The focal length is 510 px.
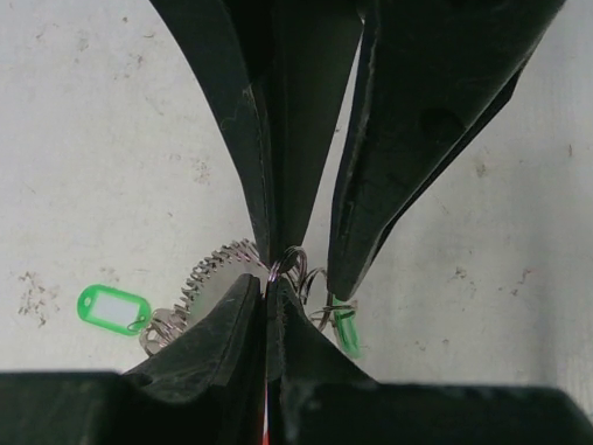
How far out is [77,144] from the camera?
331 mm

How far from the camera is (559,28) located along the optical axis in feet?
0.899

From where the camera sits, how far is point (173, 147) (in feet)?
1.020

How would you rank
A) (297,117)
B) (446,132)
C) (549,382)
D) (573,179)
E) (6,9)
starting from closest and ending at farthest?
(446,132)
(297,117)
(549,382)
(573,179)
(6,9)

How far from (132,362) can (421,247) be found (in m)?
0.165

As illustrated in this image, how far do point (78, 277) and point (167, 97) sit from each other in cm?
12.6

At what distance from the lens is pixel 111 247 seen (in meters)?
0.298

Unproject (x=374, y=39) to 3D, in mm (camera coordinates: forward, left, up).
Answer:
(77, -12, 28)

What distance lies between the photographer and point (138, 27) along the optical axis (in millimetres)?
351

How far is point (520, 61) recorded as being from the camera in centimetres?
6.8

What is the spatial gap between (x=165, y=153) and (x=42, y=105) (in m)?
0.113

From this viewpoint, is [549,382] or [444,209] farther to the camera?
[444,209]

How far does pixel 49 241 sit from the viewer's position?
311 mm

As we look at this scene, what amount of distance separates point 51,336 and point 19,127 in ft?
0.509

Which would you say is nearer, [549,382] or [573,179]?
[549,382]

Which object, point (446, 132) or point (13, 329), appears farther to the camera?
point (13, 329)

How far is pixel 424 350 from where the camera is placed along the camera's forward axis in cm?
23.7

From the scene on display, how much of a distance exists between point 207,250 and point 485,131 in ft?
0.531

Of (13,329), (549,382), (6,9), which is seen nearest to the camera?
(549,382)

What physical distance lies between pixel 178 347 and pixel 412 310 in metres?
0.174

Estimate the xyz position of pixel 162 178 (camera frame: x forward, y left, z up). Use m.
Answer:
(0.305, 0.081, 0.027)

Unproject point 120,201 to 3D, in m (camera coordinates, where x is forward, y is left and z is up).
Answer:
(0.307, 0.108, 0.013)

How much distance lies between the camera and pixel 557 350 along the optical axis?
22.4 cm
